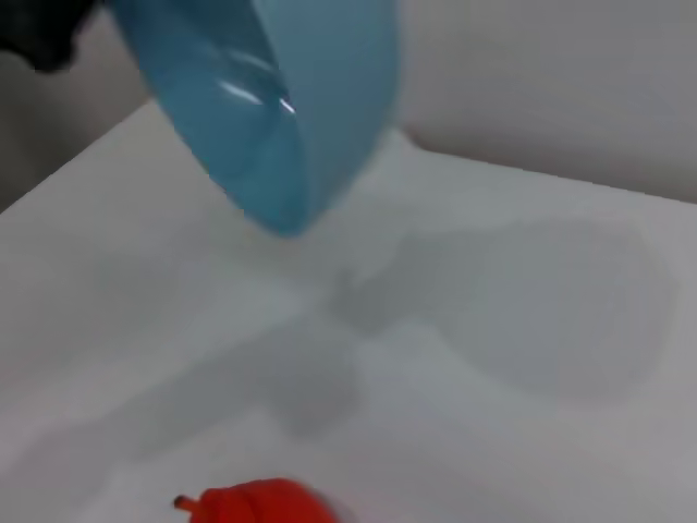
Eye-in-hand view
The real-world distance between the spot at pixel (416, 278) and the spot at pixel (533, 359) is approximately 104mm.
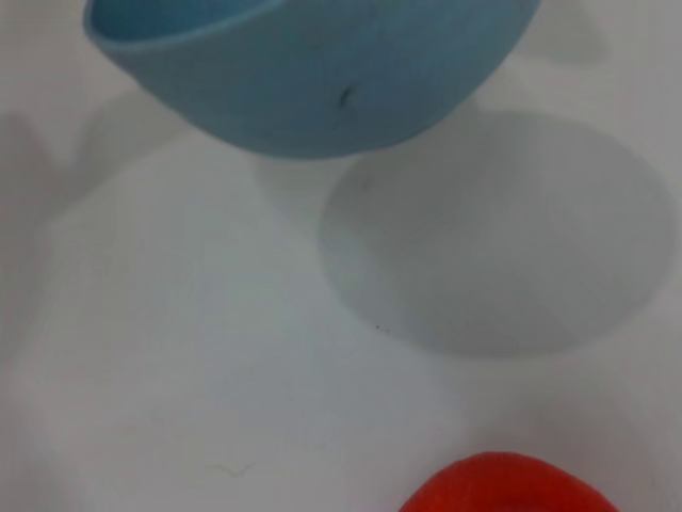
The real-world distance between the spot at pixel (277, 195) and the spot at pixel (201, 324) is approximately 77mm.
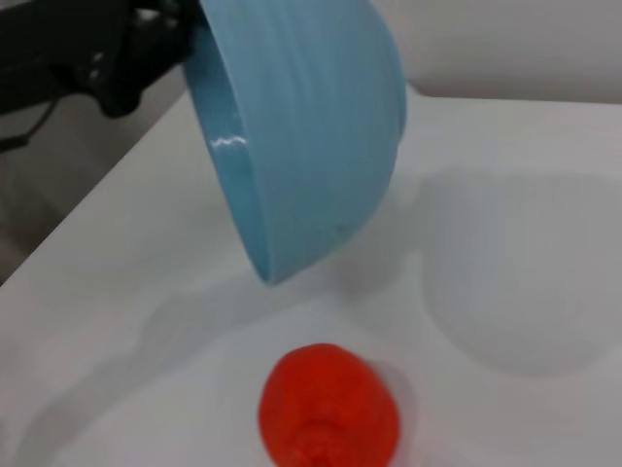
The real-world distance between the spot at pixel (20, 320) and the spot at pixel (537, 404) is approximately 549mm.
